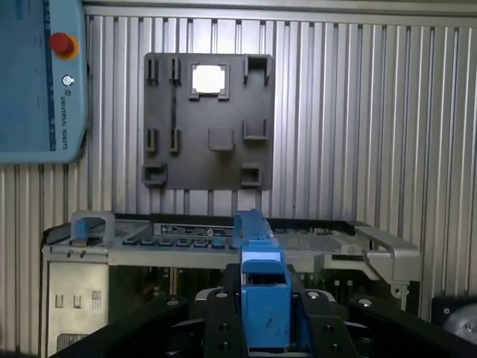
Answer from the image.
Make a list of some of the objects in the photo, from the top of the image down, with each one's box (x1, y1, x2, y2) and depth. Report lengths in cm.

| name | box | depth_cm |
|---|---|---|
| black plastic fixture plate | [142, 53, 275, 190] | 46.9 |
| metal server chassis | [42, 213, 420, 346] | 32.0 |

